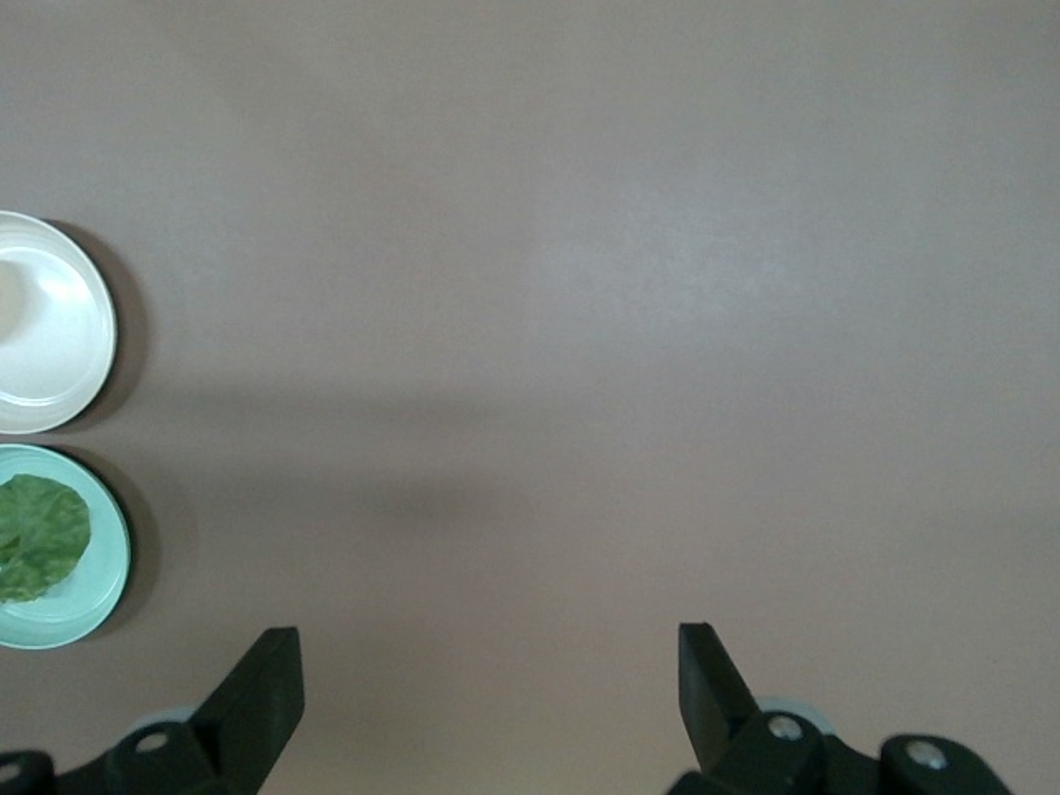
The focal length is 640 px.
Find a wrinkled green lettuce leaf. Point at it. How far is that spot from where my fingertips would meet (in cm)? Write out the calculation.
Where the fingertips would meet: at (491, 633), depth ≈ 16.4 cm
Wrinkled green lettuce leaf: at (45, 530), depth ≈ 59.2 cm
Forward = object depth - fingertip depth = 59.2 - 16.4 = 42.8 cm
Right of the fingertips ≈ -44.5 cm
Down from the fingertips ≈ 6.2 cm
Straight-line distance = sqrt(forward^2 + right^2 + down^2) = sqrt(42.8^2 + (-44.5)^2 + 6.2^2) = 62.1 cm
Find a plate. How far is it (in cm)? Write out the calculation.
Pixel: (57, 307)
Edges: (57, 229), (57, 424)
Size in pixels = 424 - 229 = 195 px
Physical size ≈ 17.4 cm
Depth = focal length * physical size / size in pixels = 640 * 17.4 / 195 = 57.1 cm
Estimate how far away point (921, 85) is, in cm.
53.2
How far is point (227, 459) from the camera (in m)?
0.597
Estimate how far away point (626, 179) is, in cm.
55.2
